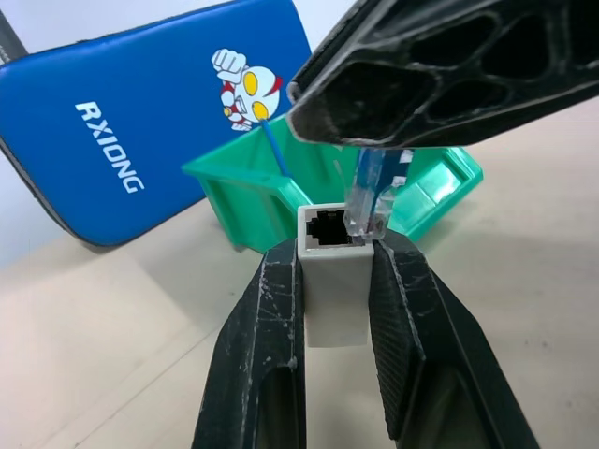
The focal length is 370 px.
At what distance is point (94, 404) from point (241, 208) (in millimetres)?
136

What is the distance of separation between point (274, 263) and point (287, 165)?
0.754ft

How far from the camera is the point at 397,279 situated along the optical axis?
0.069 metres

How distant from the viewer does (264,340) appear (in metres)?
0.061

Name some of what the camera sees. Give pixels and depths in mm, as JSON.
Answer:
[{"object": "white coupler", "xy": [331, 291], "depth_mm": 86}]

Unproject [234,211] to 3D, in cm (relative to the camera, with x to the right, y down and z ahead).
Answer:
(-4.5, -0.9, 25.2)

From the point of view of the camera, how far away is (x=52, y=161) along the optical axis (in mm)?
319

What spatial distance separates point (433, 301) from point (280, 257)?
0.105 ft

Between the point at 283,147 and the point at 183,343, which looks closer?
the point at 183,343

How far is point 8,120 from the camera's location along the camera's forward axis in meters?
0.296

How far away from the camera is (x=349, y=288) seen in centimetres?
8.5

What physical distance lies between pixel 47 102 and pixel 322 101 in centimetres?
34.4

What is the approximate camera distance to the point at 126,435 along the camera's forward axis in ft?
0.552

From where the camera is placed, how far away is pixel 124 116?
346 millimetres

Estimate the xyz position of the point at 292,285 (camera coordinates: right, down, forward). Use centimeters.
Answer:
(-0.1, 1.2, 7.1)

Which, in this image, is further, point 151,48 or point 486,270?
point 151,48

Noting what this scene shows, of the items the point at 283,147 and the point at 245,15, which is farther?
the point at 245,15

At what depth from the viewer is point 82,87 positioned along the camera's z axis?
1.056ft
